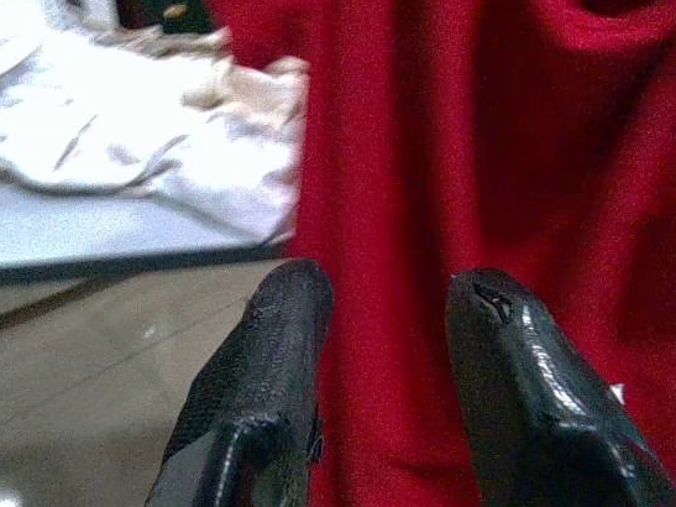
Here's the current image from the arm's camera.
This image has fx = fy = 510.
From the camera's viewpoint, is the spot at 266,145 closer in than the spot at 256,334? Answer in JSON.

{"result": false}

How far is the spot at 293,492 from where the picture was taken? (Unit: cm) Answer in JSON.

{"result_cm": 6.6}

Distance of the spot at 187,161 from the lens? (Unit: cm) Answer in JSON.

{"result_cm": 34.4}

Give me the difference in range between the spot at 215,155 and the spot at 253,317, the first being farther. (Unit: cm) Answer in JSON.

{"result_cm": 27.1}

